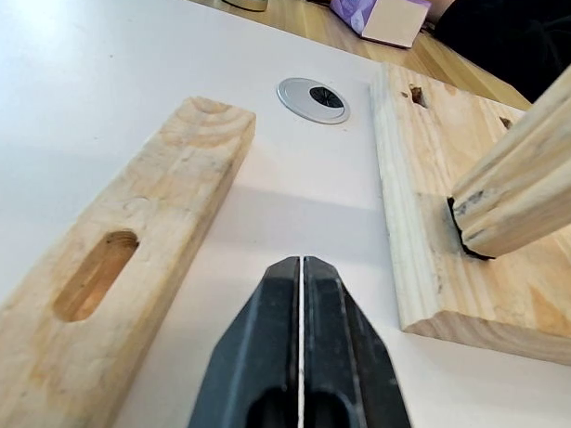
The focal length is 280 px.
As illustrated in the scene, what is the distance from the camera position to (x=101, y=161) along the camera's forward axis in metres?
0.136

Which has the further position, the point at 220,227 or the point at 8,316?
the point at 220,227

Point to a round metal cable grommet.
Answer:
(312, 98)

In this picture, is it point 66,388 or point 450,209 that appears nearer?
point 66,388

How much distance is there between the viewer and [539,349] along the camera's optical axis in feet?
0.386

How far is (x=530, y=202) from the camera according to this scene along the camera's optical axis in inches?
3.77

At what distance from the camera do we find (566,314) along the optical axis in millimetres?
117

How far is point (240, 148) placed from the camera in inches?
5.63

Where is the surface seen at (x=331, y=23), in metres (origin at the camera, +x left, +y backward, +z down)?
(-0.065, -0.413, -0.263)

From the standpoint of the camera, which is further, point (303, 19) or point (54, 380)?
point (303, 19)

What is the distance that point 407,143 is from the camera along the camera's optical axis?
0.581 feet

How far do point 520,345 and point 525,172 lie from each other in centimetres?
7.7

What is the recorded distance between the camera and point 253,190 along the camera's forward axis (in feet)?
0.492

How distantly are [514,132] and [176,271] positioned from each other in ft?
0.441

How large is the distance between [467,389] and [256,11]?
417 mm

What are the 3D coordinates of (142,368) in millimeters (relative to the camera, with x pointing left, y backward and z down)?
(45, -86, 48)

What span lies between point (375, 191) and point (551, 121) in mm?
92

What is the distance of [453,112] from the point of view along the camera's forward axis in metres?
0.224
